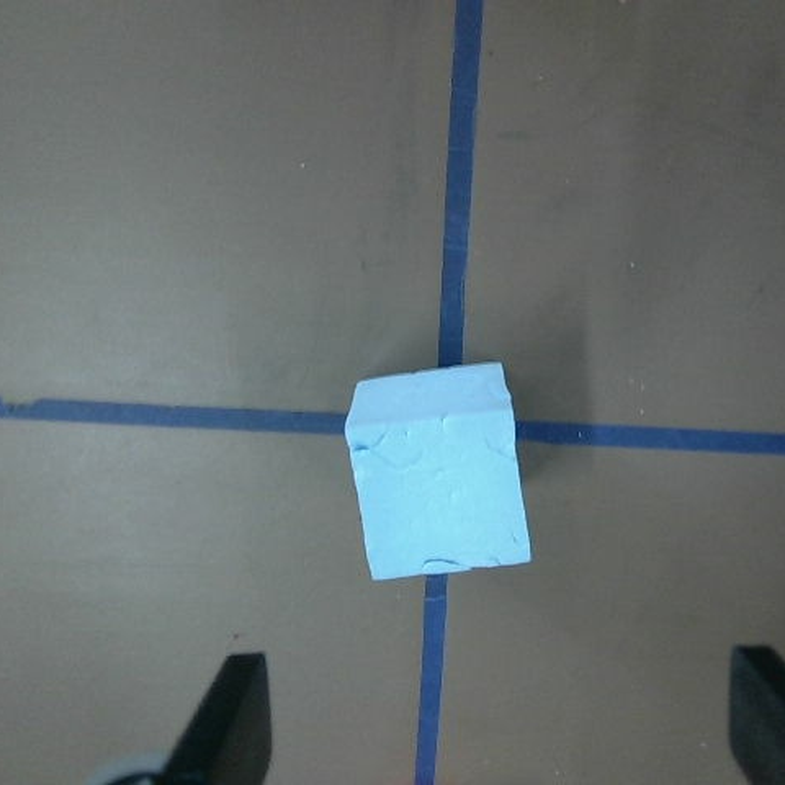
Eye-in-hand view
true length of the block at [429, 434]: 8.1cm
gripper opening for the block at [429, 434]: 5.7cm
